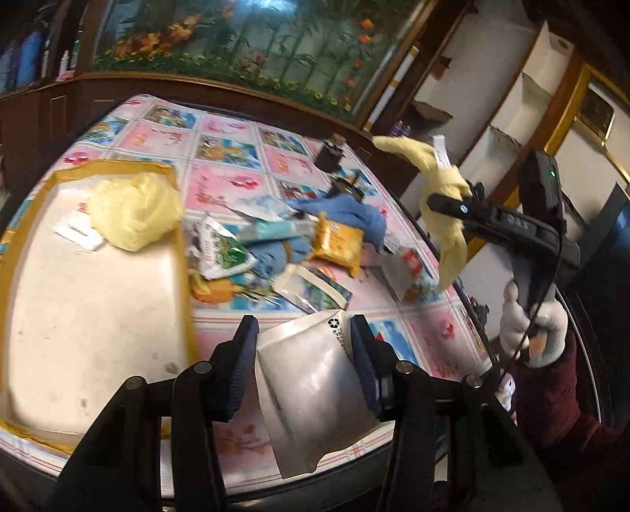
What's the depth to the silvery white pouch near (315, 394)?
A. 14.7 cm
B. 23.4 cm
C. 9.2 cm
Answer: C
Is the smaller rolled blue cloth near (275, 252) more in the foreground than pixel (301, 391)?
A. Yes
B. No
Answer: B
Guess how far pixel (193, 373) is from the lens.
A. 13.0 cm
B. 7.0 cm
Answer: B
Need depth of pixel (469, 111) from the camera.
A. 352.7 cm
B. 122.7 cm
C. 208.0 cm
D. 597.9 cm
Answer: B
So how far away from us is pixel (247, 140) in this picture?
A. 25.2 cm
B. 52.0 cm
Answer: B
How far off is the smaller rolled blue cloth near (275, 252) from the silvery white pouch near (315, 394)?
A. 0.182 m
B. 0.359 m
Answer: A
